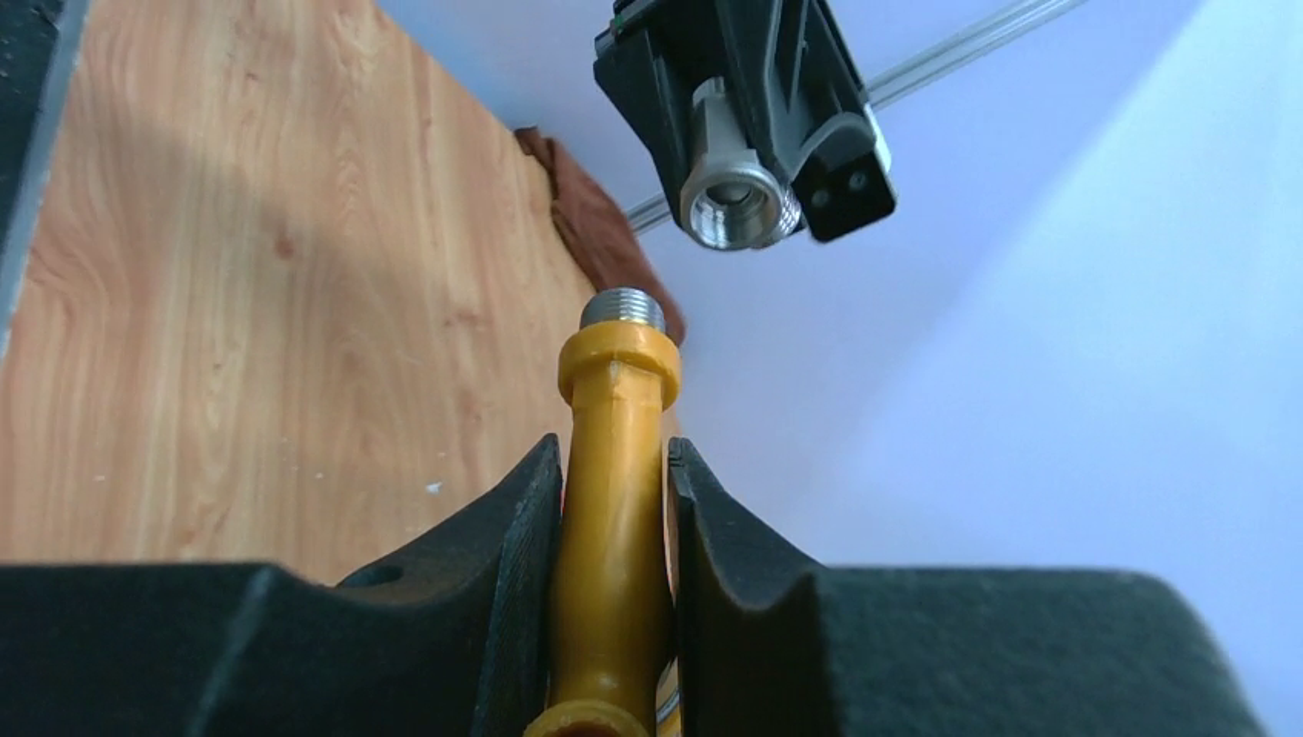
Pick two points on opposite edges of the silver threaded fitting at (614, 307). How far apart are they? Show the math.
Physical size ≈ 1.8 cm
Endpoints: (585, 306), (662, 310)
Size in pixels = √((662 − 585)² + (310 − 306)²) = 77 px
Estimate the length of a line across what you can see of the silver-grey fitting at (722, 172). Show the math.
Physical size ≈ 2.3 cm
Endpoints: (679, 200), (755, 153)
Size in pixels = √((755 − 679)² + (200 − 153)²) = 89 px
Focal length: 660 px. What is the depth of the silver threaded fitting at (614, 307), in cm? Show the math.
Distance from the camera = focal length × physical size / size in pixels = 660 × 1.8 / 77 = 15.4 cm
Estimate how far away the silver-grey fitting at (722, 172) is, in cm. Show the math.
Distance from the camera = focal length × physical size / size in pixels = 660 × 2.3 / 89 = 17.1 cm
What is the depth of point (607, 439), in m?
0.13
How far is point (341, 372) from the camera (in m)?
0.40
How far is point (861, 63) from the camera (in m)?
0.86
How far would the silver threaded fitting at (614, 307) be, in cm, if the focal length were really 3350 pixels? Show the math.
Distance from the camera = focal length × physical size / size in pixels = 3350 × 1.8 / 77 = 78.3 cm
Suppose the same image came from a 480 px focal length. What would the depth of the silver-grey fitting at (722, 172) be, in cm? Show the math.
Distance from the camera = focal length × physical size / size in pixels = 480 × 2.3 / 89 = 12.4 cm
